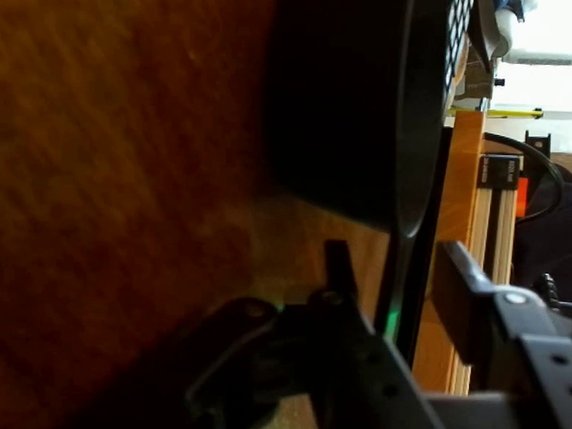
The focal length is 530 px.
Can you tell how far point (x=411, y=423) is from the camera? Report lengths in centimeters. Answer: 8 cm
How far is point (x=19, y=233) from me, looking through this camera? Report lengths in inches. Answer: 3 in
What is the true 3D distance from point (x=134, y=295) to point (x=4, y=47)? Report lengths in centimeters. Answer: 5 cm
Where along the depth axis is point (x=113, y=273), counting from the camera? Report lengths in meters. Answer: 0.10 m
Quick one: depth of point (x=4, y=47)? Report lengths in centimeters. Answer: 7 cm
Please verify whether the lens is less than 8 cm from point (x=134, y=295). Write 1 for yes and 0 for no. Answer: 0
